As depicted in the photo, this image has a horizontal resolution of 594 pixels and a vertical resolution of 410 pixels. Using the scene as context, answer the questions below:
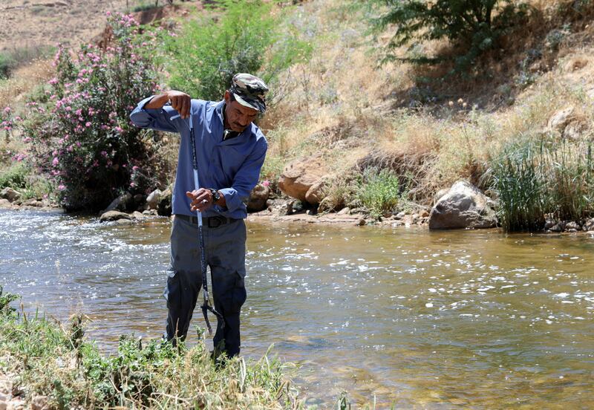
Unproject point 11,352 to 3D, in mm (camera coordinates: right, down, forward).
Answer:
(-1494, 772, 3871)

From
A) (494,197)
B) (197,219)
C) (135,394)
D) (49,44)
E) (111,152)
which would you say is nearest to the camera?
(135,394)

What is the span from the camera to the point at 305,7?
2747 centimetres

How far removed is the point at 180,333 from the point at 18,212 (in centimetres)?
1258

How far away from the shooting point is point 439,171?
12.3 m

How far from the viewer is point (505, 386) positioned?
4426 millimetres

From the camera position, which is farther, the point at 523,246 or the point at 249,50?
the point at 249,50

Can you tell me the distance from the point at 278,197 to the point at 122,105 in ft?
13.4

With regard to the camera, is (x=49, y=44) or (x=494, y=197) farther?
(x=49, y=44)

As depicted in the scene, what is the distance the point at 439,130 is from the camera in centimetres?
1306

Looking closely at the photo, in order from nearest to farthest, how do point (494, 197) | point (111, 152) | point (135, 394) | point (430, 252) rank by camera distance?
point (135, 394)
point (430, 252)
point (494, 197)
point (111, 152)

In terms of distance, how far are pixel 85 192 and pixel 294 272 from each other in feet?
29.0

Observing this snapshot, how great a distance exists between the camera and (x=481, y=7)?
16.4m

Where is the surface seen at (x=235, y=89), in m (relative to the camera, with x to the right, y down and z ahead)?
(-0.34, -0.64, 4.11)

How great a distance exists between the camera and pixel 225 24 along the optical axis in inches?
649

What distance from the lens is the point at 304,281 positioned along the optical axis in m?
7.82

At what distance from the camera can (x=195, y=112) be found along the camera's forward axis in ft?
14.0

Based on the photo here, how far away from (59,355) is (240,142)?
4.94 feet

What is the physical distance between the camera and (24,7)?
146 feet

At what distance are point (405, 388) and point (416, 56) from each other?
46.9 ft

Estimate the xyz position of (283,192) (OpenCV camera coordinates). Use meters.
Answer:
(-0.26, -0.24, 13.85)

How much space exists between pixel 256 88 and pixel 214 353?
149 cm

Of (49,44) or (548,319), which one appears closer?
(548,319)
